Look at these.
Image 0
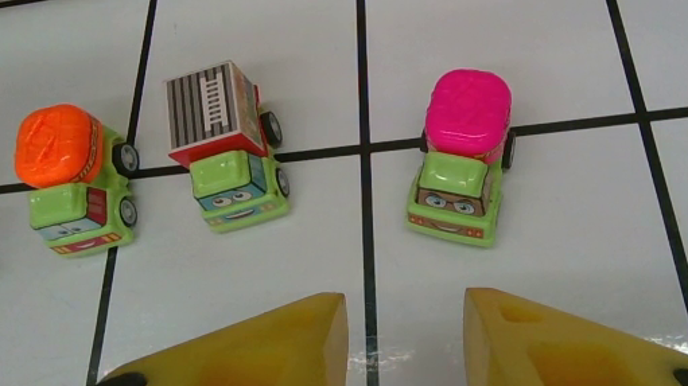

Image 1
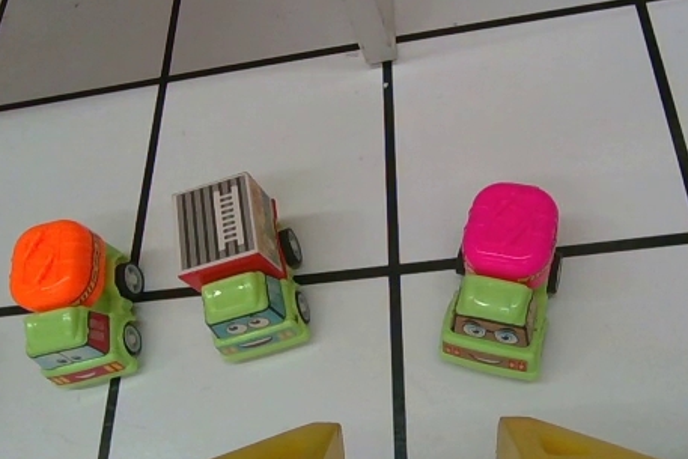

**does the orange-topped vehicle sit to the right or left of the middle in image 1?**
Left

